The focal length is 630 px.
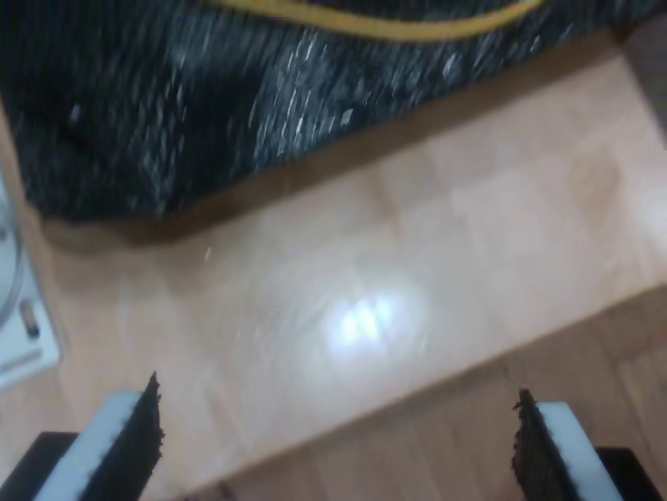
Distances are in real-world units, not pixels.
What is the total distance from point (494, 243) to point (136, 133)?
25.6 cm

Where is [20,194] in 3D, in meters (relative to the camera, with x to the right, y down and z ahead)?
(-0.230, -0.038, 0.459)

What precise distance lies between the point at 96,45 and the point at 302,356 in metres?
0.24

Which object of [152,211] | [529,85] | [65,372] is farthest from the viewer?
[529,85]

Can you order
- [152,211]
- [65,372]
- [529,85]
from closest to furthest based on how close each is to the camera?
1. [152,211]
2. [65,372]
3. [529,85]

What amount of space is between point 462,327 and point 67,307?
278mm

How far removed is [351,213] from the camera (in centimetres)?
45.8

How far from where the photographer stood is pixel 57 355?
0.44 meters

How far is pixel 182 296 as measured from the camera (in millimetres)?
454

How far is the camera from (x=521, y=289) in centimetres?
45.6

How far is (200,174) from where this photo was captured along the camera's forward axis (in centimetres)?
40.0

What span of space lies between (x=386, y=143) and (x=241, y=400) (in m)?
0.21

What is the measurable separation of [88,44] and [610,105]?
0.37m

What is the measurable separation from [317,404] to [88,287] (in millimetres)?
182

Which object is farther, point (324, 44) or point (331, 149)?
point (331, 149)

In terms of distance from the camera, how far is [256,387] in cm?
43.9

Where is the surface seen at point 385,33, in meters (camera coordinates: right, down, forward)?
(0.029, -0.140, 0.418)

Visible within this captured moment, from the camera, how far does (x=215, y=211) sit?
46.0 cm

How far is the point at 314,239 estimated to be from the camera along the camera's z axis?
1.494ft

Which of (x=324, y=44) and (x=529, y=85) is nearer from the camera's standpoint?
(x=324, y=44)

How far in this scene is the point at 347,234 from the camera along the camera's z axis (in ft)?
1.50

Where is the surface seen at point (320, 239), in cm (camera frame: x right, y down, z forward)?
(-1.5, -0.6, 45.6)

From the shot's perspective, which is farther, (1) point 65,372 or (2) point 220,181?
(1) point 65,372
